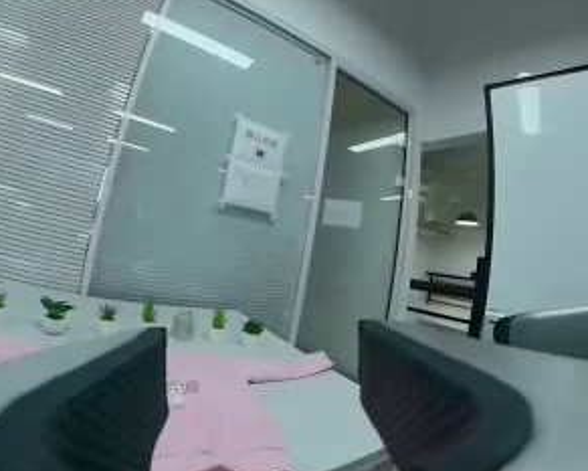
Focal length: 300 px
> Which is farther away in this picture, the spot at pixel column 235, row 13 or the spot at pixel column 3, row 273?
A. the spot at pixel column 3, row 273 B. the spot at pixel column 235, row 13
B
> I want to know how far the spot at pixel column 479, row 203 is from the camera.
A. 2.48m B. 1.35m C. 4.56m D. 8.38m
C
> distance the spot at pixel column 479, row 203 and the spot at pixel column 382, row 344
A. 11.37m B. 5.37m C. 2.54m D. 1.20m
B
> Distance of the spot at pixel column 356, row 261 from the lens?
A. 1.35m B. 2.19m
B
